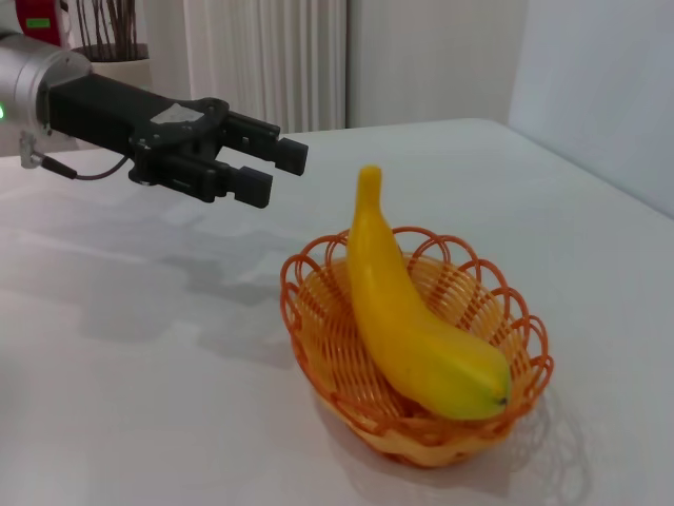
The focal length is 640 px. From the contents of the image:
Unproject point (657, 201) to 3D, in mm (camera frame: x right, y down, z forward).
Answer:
(269, -45, 551)

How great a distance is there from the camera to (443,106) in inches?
53.05

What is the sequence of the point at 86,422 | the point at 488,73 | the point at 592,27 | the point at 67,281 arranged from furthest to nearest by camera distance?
1. the point at 488,73
2. the point at 592,27
3. the point at 67,281
4. the point at 86,422

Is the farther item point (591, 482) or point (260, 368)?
point (260, 368)

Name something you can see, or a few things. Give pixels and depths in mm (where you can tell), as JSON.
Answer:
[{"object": "banana", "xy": [416, 322]}, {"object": "basket", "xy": [317, 349], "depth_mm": 354}]

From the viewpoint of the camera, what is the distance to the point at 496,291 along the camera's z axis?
0.36 meters

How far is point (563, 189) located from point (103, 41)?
195.8 centimetres

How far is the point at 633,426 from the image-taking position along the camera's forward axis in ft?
1.04

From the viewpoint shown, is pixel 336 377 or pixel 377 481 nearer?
pixel 377 481

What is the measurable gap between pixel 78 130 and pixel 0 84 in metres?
0.05

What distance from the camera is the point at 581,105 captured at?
63.0 cm

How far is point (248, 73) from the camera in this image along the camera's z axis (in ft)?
5.57

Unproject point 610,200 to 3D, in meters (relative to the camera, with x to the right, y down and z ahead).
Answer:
(0.233, -0.047, 0.563)

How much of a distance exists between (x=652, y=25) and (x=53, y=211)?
520 millimetres

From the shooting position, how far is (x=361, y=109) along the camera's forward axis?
180.5 centimetres

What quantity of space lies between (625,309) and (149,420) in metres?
0.29

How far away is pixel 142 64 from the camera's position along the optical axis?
1.88 metres

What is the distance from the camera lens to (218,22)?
161.3cm
